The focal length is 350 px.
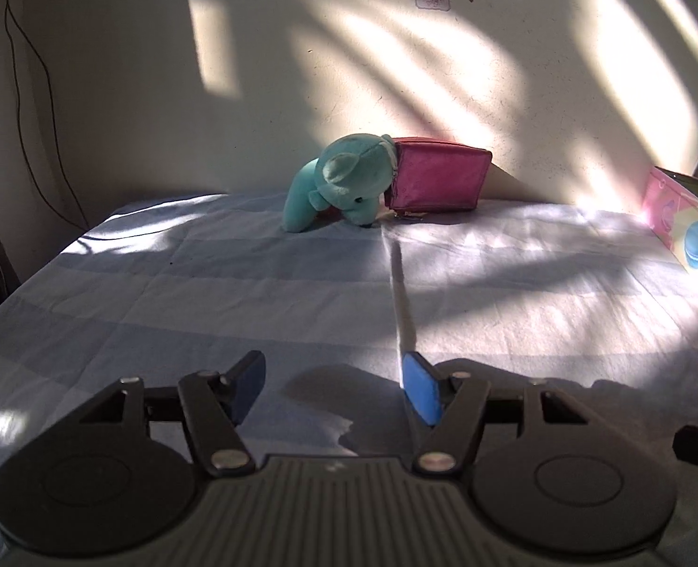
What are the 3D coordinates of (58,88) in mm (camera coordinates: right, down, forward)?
(-416, -282, 313)

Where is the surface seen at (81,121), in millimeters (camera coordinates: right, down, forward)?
(-375, -228, 347)

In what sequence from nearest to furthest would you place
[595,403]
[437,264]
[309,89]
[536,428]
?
1. [536,428]
2. [595,403]
3. [437,264]
4. [309,89]

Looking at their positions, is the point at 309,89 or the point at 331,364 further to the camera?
the point at 309,89

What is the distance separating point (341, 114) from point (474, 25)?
172mm

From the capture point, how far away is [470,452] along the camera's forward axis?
6.6 cm

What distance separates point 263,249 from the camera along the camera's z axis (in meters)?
0.281

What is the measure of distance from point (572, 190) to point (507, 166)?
94 mm

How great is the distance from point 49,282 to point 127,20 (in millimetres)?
320

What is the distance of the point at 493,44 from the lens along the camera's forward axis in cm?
26.9

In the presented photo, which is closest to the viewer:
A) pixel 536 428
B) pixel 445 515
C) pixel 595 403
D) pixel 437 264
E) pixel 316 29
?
pixel 445 515

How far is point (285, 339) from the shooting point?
0.195 metres

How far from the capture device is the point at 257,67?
1.022ft

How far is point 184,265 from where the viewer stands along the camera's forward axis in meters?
0.266

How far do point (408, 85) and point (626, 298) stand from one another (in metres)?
0.279

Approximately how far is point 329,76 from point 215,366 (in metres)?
0.295

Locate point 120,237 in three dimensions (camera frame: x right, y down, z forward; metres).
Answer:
(-0.248, -0.050, 0.321)

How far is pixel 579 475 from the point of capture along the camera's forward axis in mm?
49

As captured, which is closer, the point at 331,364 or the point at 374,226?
the point at 331,364

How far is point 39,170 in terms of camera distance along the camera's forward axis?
1.178 ft

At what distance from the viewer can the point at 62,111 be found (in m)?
0.334

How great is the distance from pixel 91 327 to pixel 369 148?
0.823ft

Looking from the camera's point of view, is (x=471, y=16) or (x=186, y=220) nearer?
(x=471, y=16)
